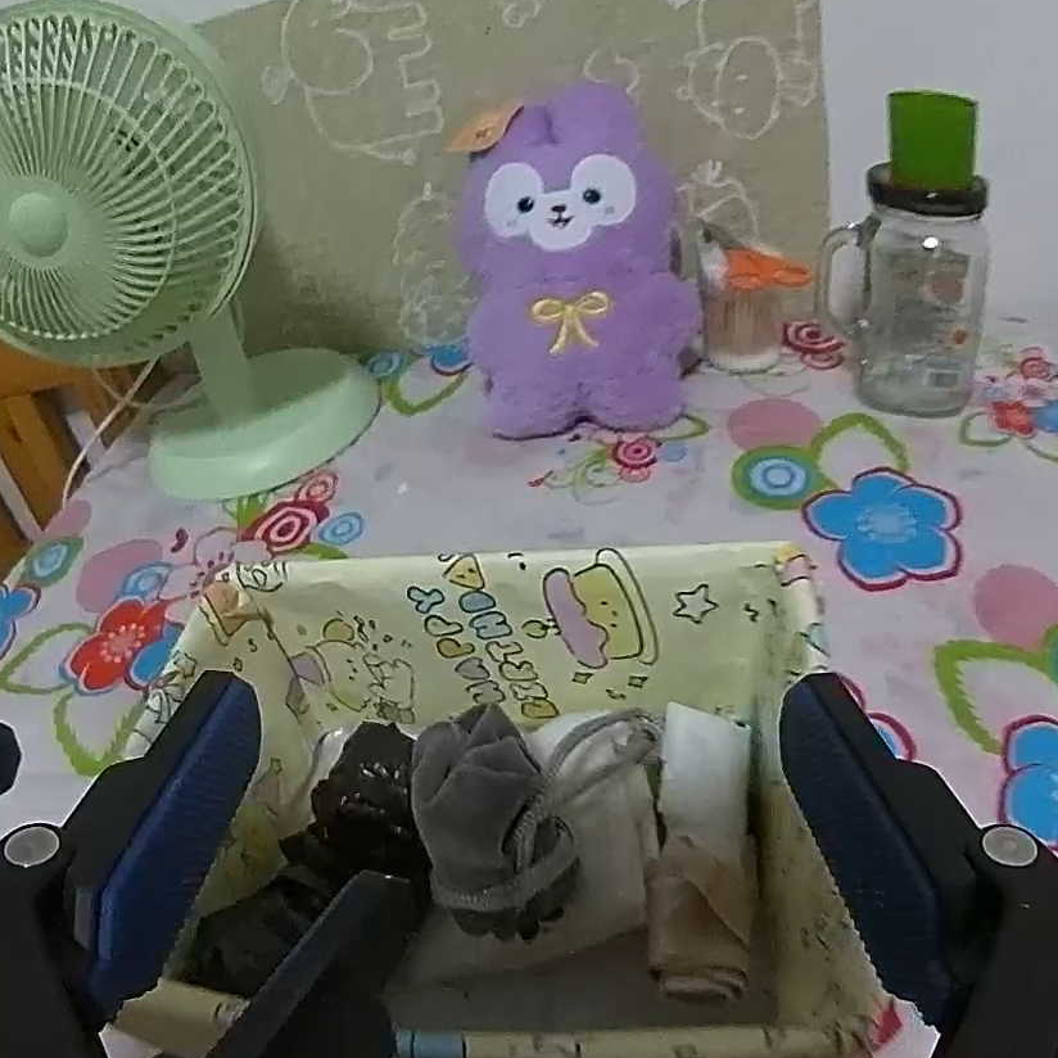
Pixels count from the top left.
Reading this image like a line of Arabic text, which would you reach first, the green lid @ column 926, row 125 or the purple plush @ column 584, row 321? The green lid.
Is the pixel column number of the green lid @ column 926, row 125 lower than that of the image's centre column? No.
